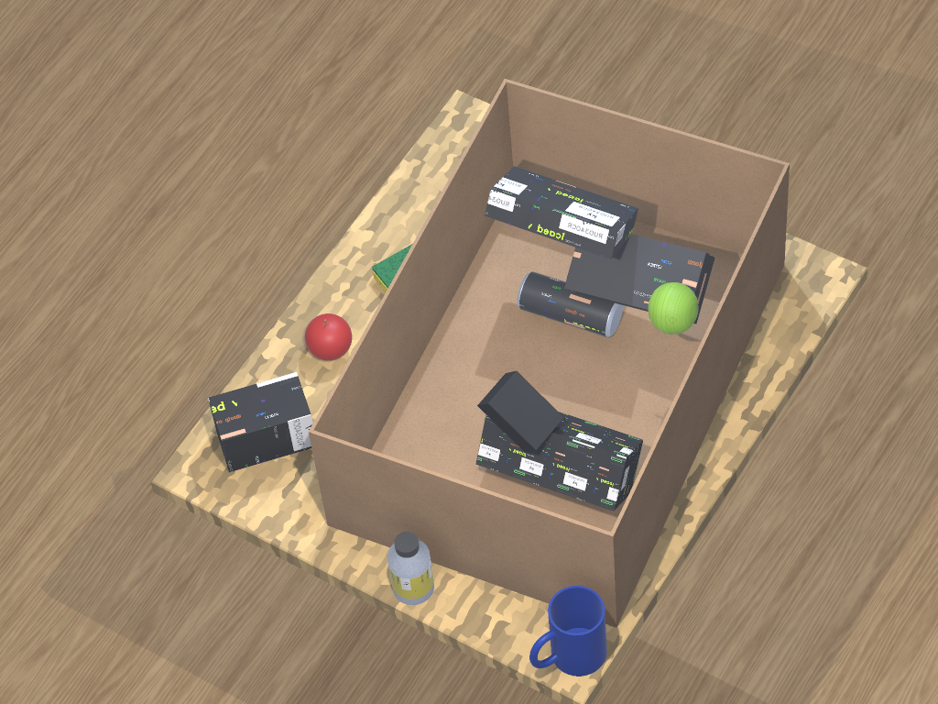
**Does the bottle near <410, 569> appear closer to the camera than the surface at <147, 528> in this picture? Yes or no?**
Yes

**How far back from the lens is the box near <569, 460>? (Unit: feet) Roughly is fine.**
11 ft

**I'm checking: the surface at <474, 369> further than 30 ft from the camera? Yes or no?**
No

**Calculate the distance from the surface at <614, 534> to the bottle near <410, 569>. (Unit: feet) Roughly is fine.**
1 ft

